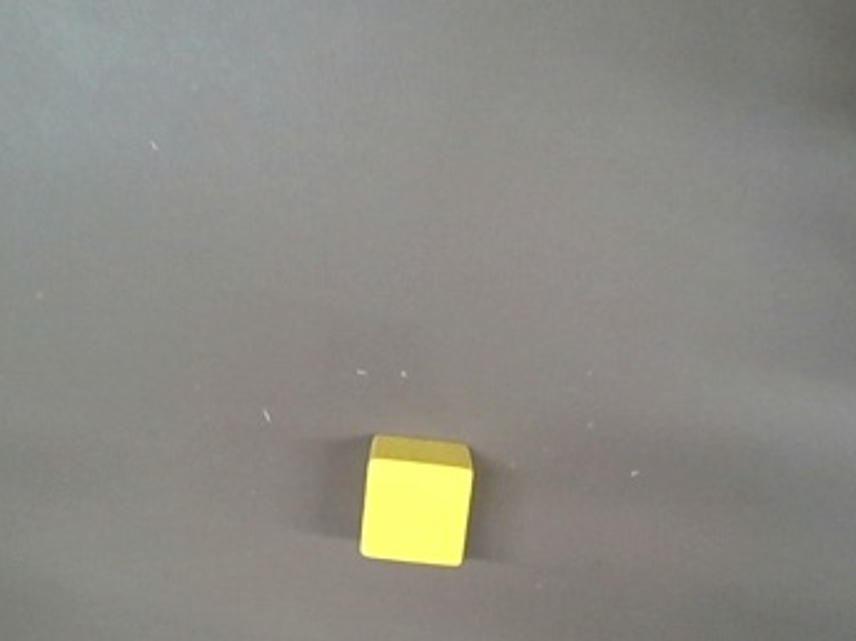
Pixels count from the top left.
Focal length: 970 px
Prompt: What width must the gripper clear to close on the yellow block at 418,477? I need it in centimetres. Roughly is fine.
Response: 5 cm

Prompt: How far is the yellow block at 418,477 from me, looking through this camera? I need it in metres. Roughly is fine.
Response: 0.46 m

